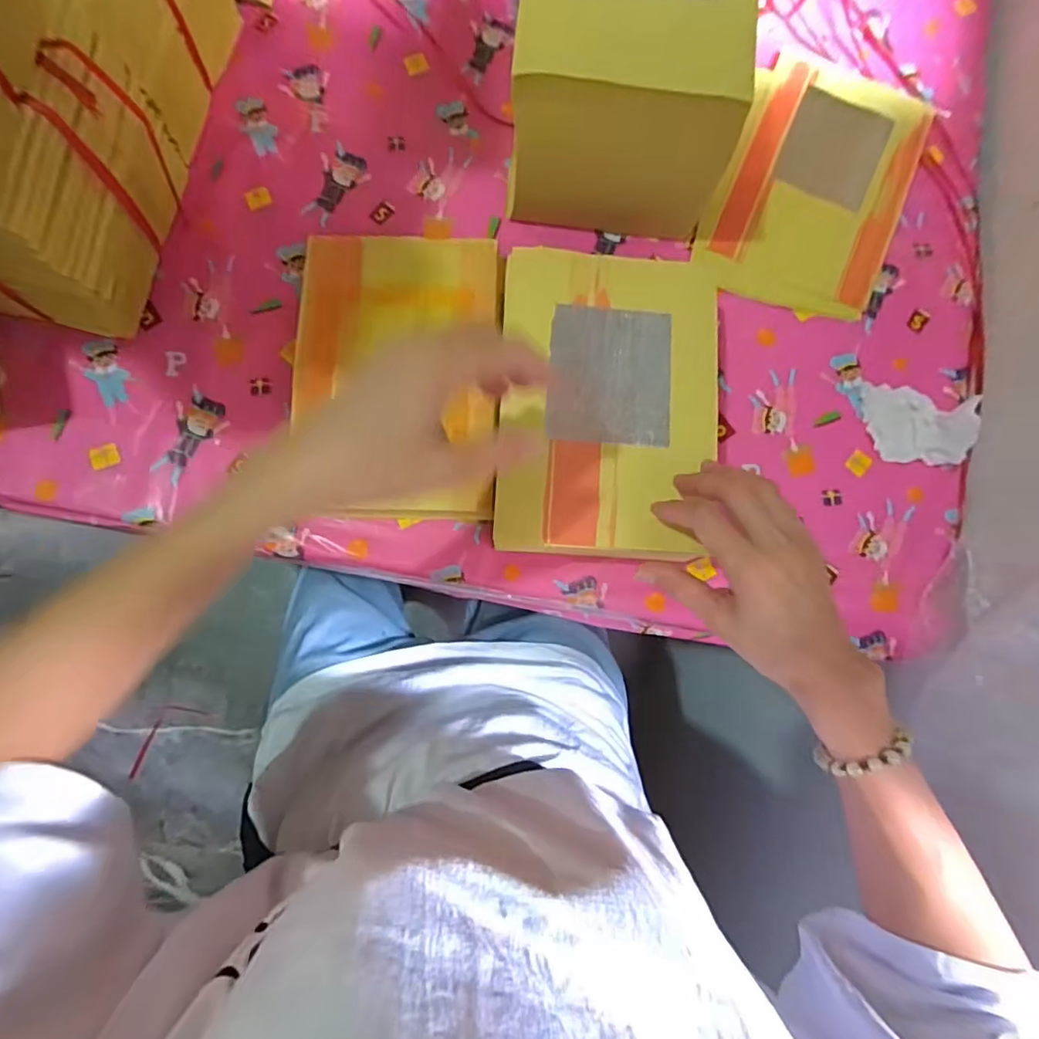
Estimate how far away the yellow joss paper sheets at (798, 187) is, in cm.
51.4
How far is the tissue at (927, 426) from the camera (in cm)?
47.6
